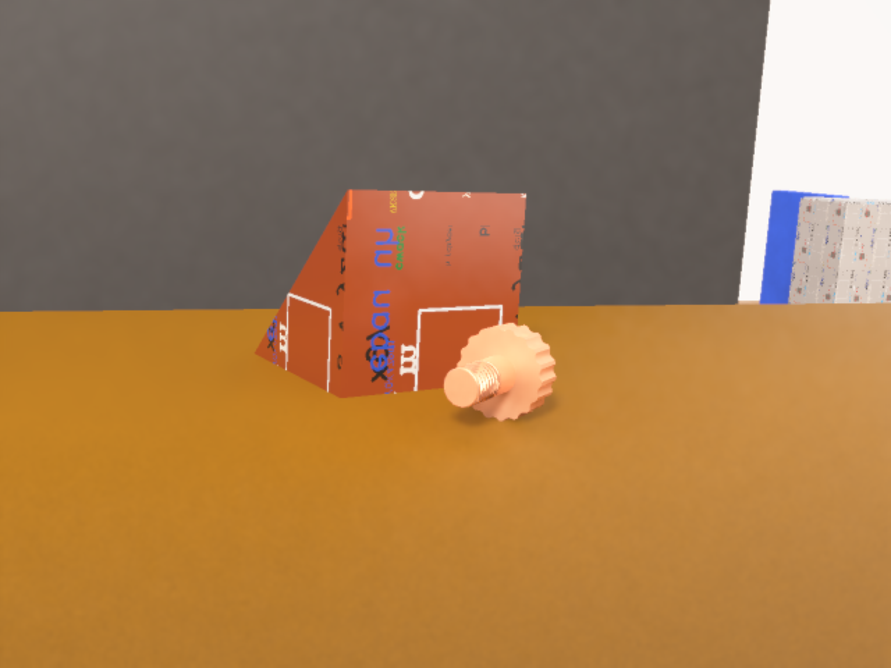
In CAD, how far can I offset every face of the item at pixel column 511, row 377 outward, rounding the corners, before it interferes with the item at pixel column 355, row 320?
3.1 cm
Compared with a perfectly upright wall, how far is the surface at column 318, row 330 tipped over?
0°
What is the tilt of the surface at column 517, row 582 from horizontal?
0°
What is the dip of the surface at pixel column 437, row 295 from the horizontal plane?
90°
